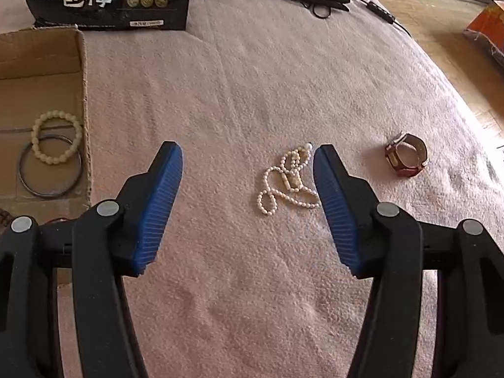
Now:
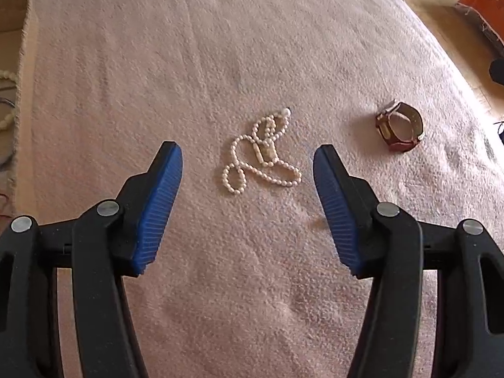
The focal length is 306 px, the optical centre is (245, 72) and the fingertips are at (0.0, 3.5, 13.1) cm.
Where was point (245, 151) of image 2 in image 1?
[275, 180]
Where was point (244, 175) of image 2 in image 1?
[274, 199]
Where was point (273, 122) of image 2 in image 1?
[298, 155]
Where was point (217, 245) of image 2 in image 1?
[254, 256]
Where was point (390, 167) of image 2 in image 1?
[398, 190]
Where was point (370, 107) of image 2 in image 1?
[380, 139]
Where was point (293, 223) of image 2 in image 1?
[315, 238]
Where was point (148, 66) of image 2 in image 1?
[189, 108]
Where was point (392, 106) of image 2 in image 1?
[399, 137]
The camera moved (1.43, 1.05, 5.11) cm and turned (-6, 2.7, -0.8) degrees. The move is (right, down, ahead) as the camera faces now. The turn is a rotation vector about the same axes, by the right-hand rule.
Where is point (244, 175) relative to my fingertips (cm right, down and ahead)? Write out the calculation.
In image 1: (274, 199)
Lens distortion: too large to triangulate
Estimated depth ~ 23.3 cm
Right of the camera ~ -0.1 cm
Down from the camera ~ 8.2 cm
From the fingertips = (right, down, depth) - fingertips = (-0.1, 8.2, 23.3) - (0.0, 3.5, 13.1) = (-0.1, 4.7, 10.2) cm
Between the fingers? no
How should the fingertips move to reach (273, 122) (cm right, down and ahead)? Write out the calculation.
In image 1: (298, 155)
Lens distortion: small
With the camera's turn undone = (298, 155) rotated by (6, -2.7, 0.8) degrees = (281, 122)
Parallax in x = 281 - 273 = 8 px, too small to triangulate
Estimated depth ~ 26.8 cm
Right of the camera = (x - centre x) * depth / focal length = (273 - 245) * 26.8 / 306 = 2.5 cm
Down from the camera = (y - centre y) * depth / focal length = (122 - 72) * 26.8 / 306 = 4.4 cm
From the fingertips = (right, down, depth) - fingertips = (2.5, 4.4, 26.8) - (0.0, 3.5, 13.1) = (2.5, 0.9, 13.7) cm
Between the fingers? no
